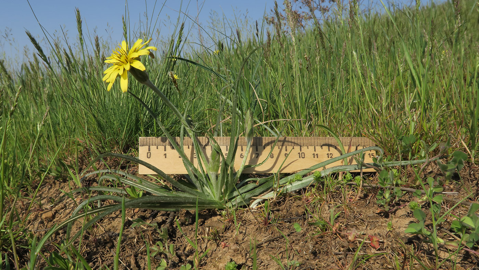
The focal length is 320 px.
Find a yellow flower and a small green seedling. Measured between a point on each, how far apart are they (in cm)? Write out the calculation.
Yellow flower: at (125, 62), depth: about 17.8 cm
Small green seedling: at (388, 191), depth: about 18.9 cm
Difference across the image: about 16.7 cm
Depth difference = 18.9 - 17.8 = 1.1 cm
Total distance = sqrt(difference across the image^2 + depth difference^2) = sqrt(16.7^2 + 1.1^2) = 16.7 cm
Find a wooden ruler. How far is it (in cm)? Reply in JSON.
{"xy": [257, 154], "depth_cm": 23.8}
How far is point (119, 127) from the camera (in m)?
0.274
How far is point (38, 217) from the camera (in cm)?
21.8
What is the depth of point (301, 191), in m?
0.216
